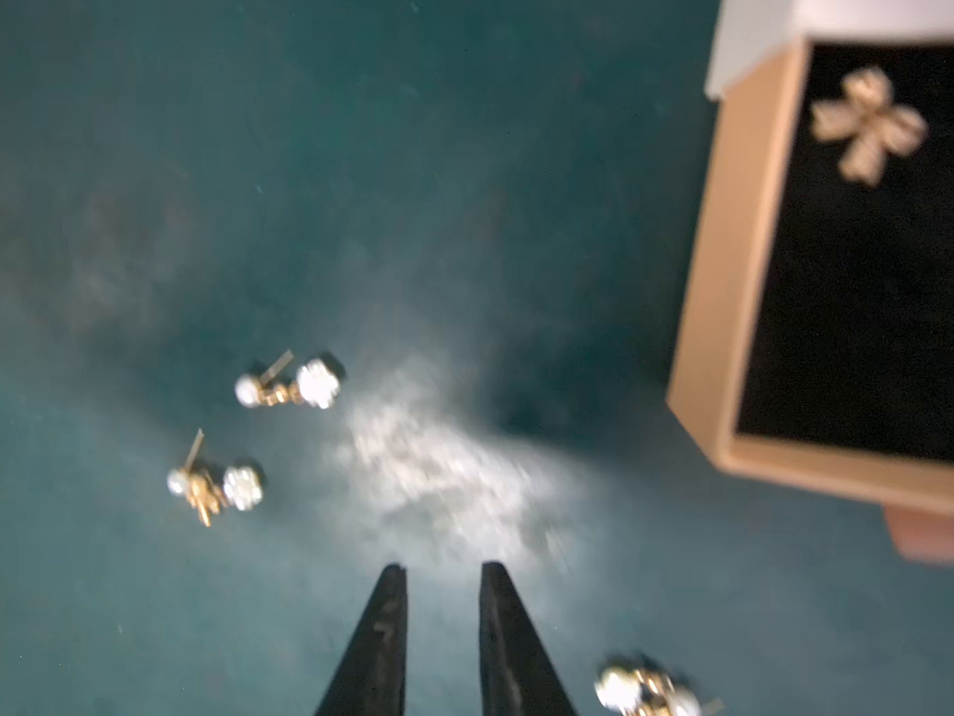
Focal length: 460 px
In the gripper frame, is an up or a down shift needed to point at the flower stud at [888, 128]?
up

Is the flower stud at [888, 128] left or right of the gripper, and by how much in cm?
right: 8.0

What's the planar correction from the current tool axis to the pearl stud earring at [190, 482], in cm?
left: 8.2, then down: 2.0

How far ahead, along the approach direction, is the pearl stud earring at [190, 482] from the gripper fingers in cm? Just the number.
5.4

